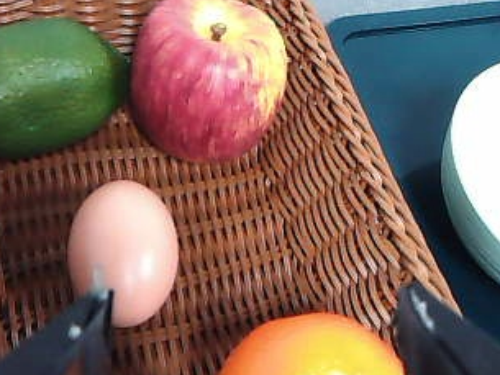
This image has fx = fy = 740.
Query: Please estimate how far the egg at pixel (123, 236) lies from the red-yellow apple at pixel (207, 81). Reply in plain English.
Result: The vector from the egg at pixel (123, 236) to the red-yellow apple at pixel (207, 81) has a length of 7.3 centimetres.
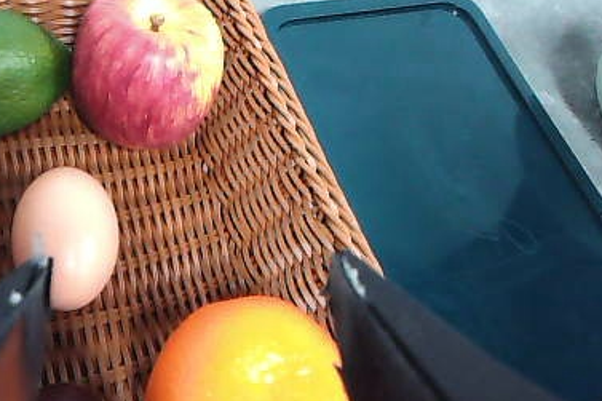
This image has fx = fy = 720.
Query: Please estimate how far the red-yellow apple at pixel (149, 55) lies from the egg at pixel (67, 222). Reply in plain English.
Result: The vector from the red-yellow apple at pixel (149, 55) to the egg at pixel (67, 222) has a length of 7.9 centimetres.
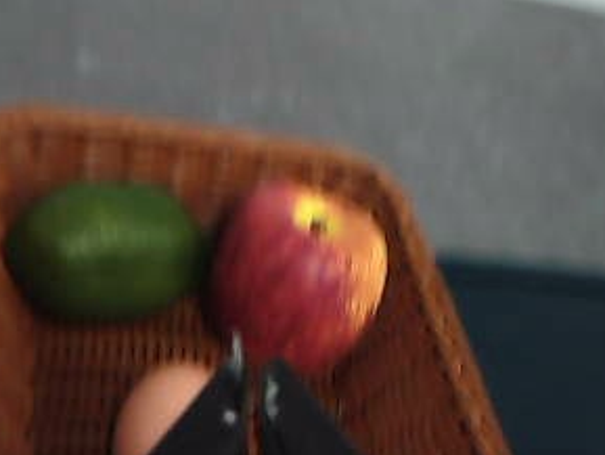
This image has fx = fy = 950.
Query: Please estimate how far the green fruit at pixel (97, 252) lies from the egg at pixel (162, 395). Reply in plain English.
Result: The vector from the green fruit at pixel (97, 252) to the egg at pixel (162, 395) has a length of 6.2 centimetres.
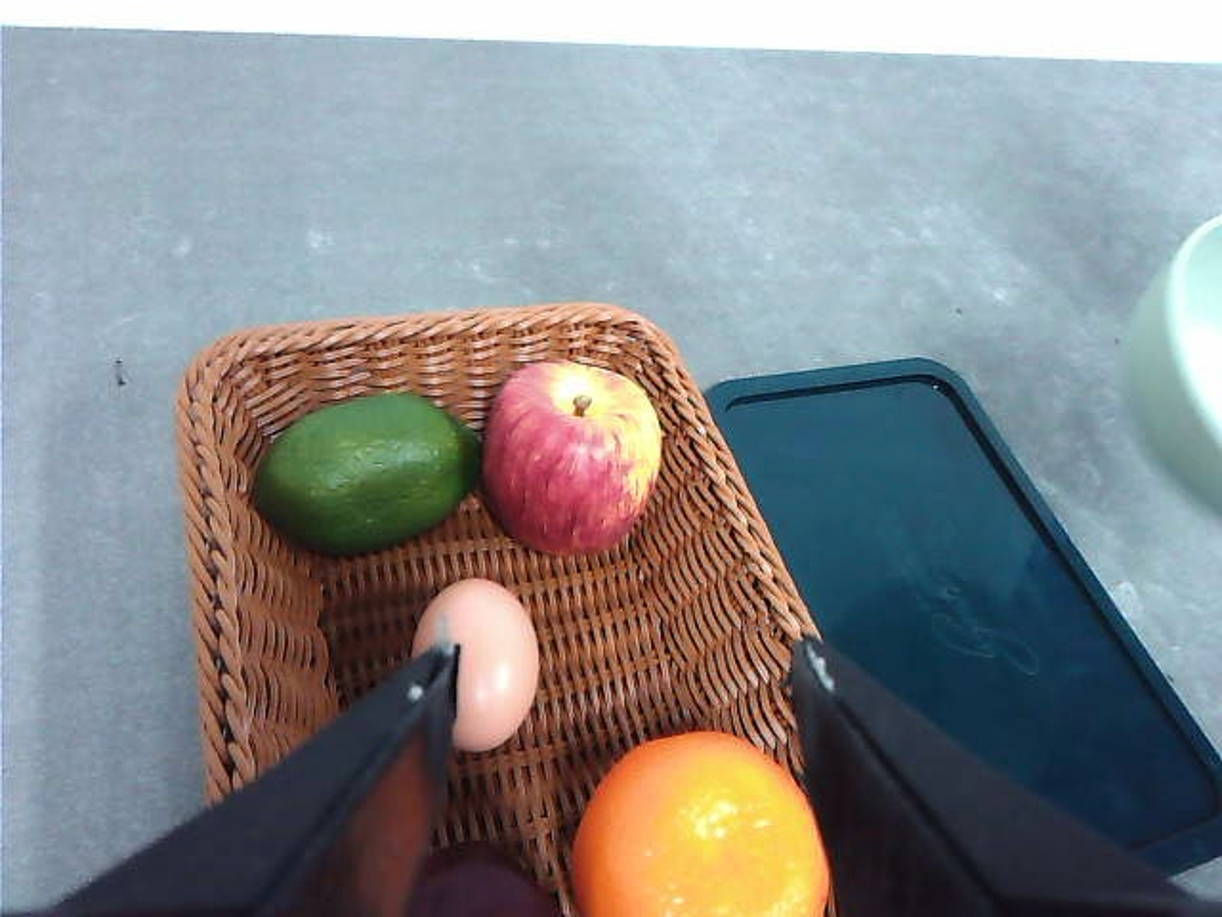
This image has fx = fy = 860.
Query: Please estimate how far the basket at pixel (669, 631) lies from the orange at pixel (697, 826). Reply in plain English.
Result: The vector from the basket at pixel (669, 631) to the orange at pixel (697, 826) has a length of 10.7 centimetres.
